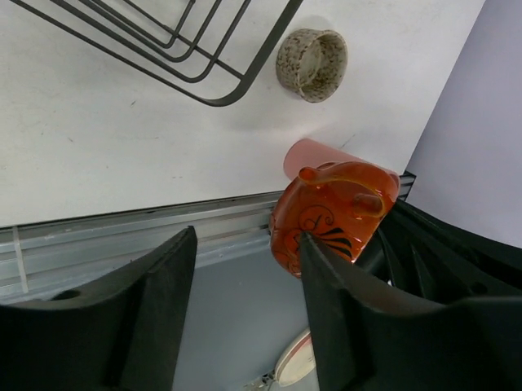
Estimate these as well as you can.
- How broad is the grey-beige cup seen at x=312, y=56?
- 7.7 centimeters
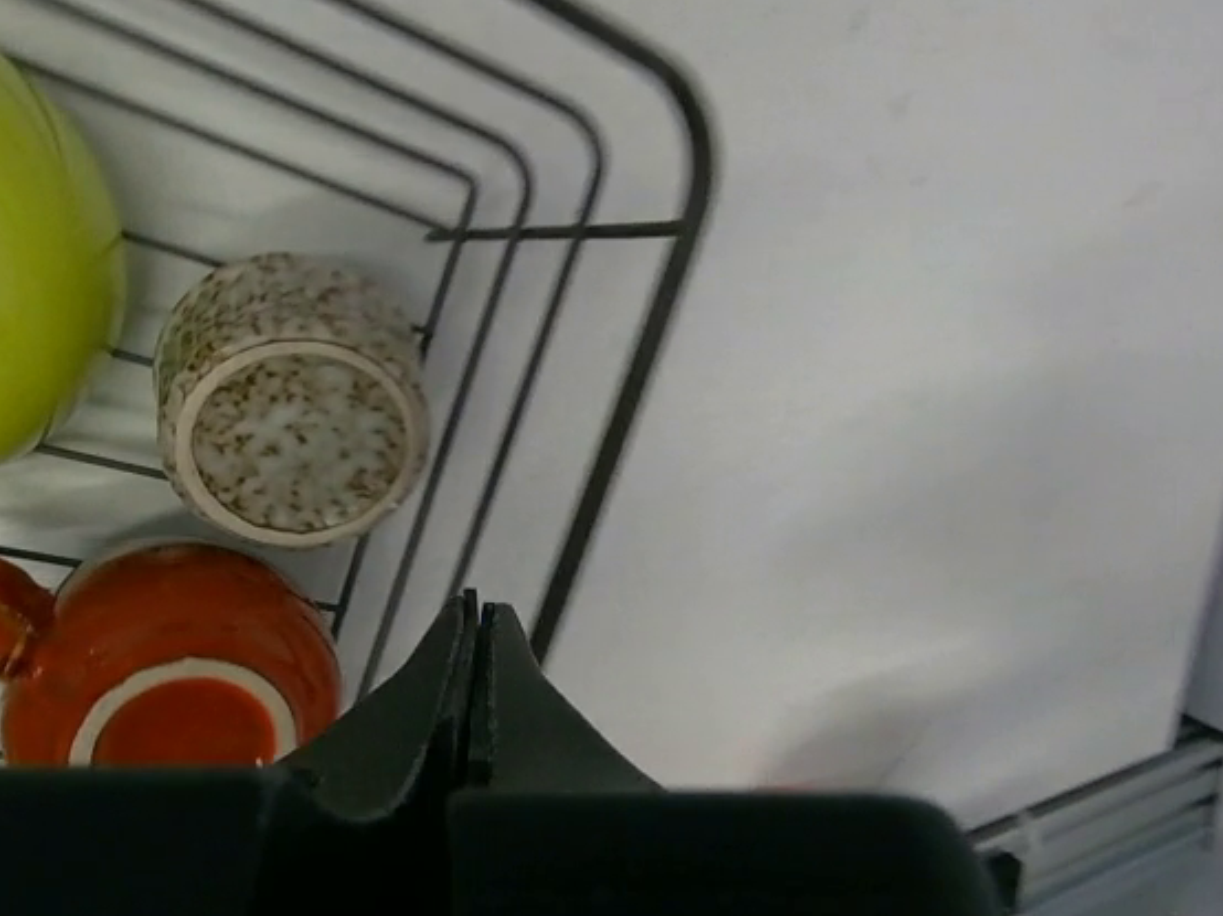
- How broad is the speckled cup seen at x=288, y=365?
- 6.3 centimeters
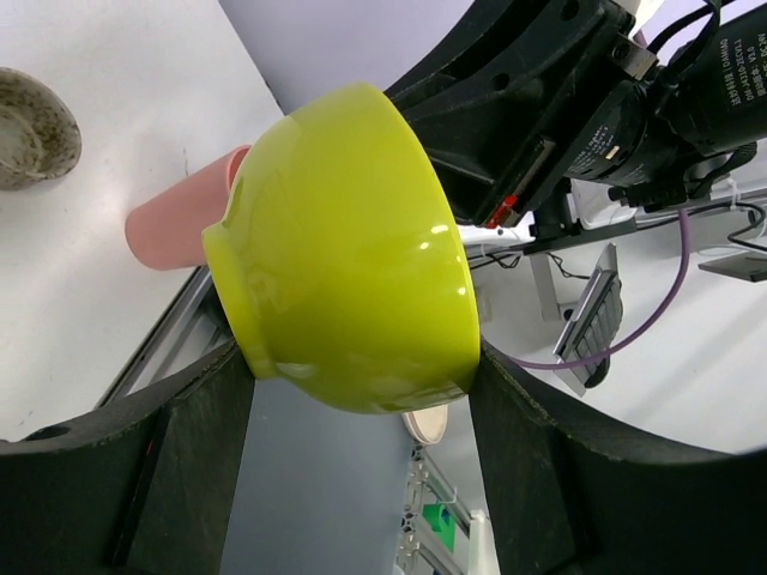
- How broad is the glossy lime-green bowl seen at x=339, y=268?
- 6.4 centimeters
